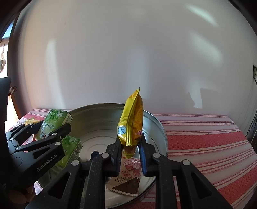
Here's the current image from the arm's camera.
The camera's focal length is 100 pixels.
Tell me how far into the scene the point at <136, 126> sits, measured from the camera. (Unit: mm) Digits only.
100
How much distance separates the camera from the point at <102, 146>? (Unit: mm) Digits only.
236
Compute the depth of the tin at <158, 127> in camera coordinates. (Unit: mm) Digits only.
213
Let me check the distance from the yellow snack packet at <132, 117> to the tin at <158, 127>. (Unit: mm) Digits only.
131
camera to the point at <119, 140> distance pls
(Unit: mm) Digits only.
99
